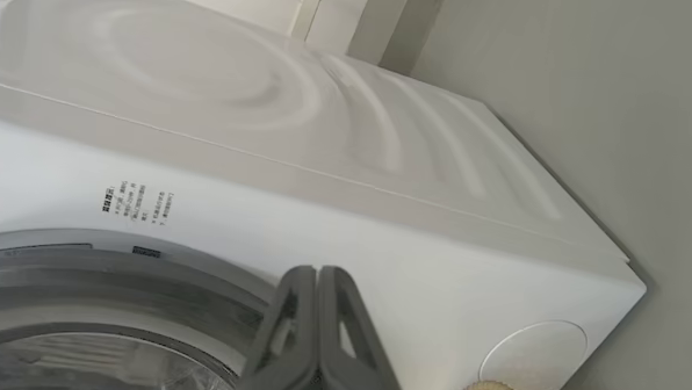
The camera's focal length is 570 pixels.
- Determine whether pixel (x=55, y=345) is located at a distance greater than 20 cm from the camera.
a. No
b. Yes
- b.
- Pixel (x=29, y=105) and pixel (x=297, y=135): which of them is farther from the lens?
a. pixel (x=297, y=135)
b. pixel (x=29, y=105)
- a.
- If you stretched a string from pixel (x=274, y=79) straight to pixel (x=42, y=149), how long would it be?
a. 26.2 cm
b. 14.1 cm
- a.
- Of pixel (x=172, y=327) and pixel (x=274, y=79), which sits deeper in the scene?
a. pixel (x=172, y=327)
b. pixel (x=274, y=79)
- b.
